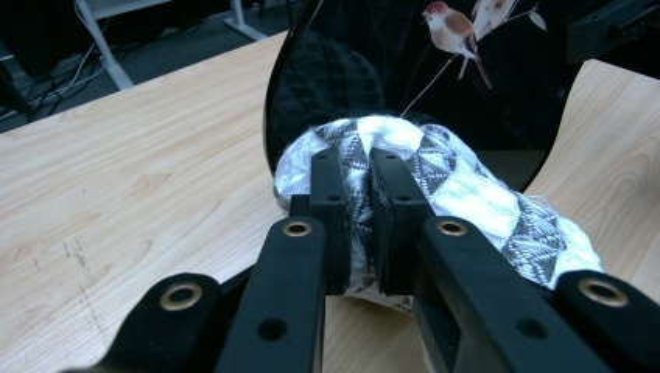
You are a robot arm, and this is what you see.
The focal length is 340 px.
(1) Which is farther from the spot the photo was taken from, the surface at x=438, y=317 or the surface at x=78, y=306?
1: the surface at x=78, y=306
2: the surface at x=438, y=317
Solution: 1
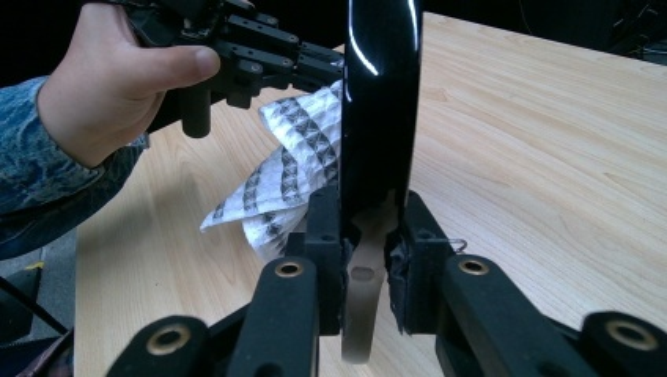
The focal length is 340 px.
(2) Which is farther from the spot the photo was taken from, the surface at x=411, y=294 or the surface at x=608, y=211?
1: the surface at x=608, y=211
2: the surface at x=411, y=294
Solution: 1
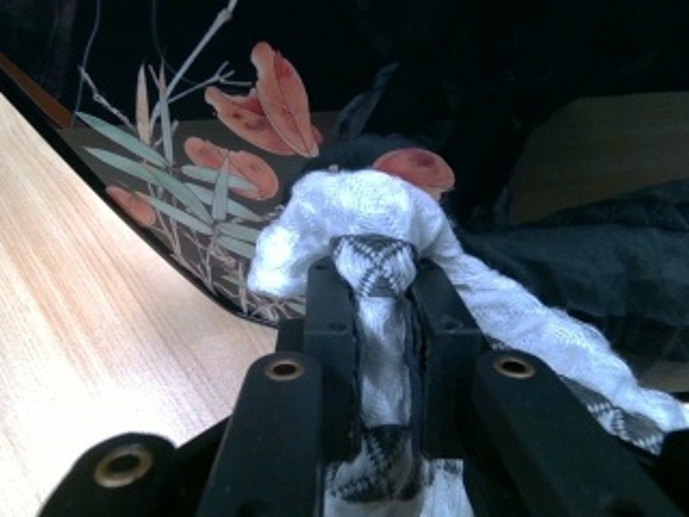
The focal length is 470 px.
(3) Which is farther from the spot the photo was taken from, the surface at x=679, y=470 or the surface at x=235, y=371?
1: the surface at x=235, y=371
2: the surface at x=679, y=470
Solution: 1
